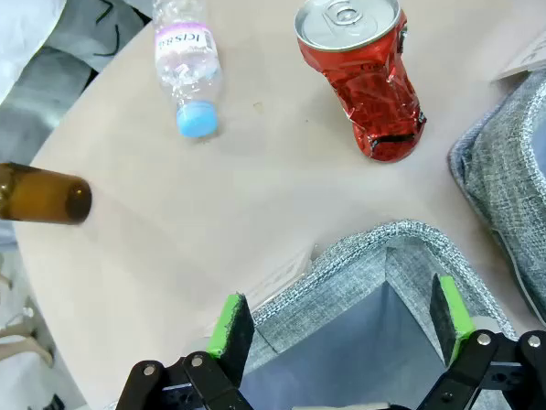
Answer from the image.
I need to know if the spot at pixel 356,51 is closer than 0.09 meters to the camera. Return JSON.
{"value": false}

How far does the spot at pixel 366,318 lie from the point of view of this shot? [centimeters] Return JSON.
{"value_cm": 22.2}

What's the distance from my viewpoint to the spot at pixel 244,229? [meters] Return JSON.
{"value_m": 0.265}

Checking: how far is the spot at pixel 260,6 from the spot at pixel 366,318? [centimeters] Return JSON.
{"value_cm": 29.2}

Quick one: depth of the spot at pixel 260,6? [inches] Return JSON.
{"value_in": 11.2}

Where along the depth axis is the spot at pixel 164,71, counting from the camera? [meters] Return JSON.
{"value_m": 0.248}

